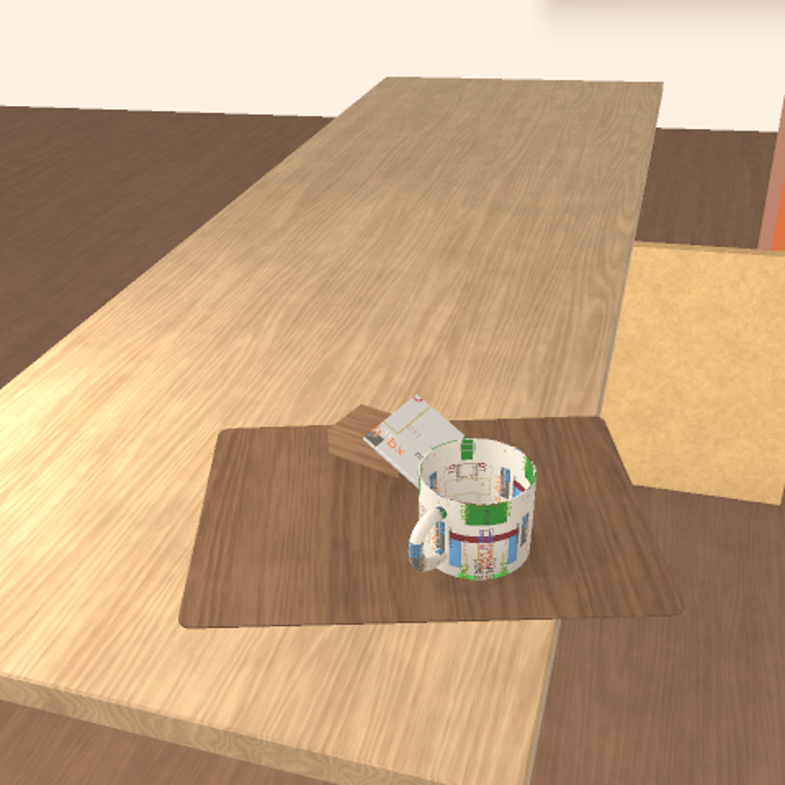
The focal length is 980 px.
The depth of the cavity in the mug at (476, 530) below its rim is 62 millimeters.
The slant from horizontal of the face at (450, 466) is 89°.
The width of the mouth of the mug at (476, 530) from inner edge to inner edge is 84 millimeters.
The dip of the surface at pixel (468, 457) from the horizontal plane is 89°.
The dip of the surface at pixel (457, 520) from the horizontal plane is 89°.
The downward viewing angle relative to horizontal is 30°.
